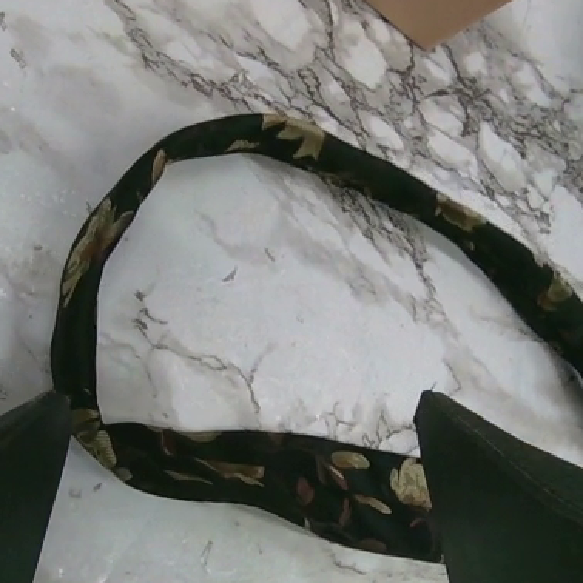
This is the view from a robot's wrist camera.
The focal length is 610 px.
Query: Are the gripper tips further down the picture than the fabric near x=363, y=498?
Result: Nope.
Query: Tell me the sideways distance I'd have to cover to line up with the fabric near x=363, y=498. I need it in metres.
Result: Best guess: 0.044 meters right.
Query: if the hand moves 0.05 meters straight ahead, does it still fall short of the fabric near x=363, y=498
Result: nope
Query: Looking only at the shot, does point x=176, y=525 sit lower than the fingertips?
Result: Yep.
